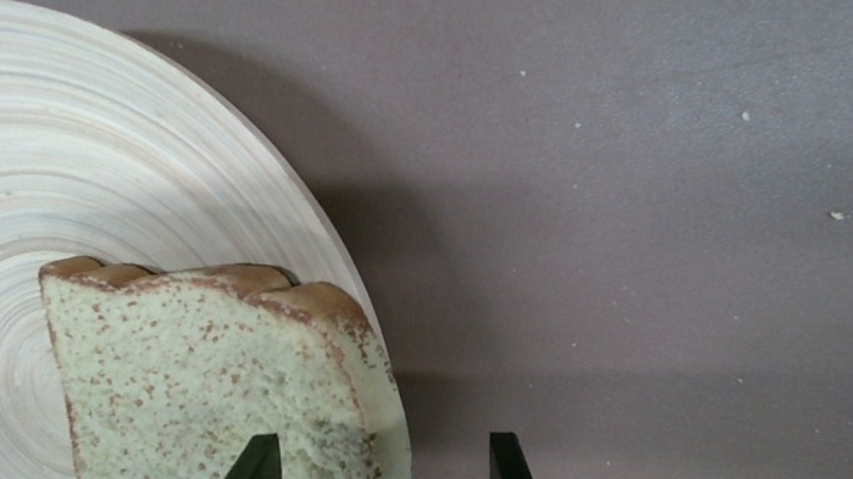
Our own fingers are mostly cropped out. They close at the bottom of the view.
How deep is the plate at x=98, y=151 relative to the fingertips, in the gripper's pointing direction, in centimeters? 4.4 cm
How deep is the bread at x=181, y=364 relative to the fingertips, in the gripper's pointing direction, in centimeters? 2.5 cm
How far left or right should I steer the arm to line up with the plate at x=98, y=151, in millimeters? left 103 mm
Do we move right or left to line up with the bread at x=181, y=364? left
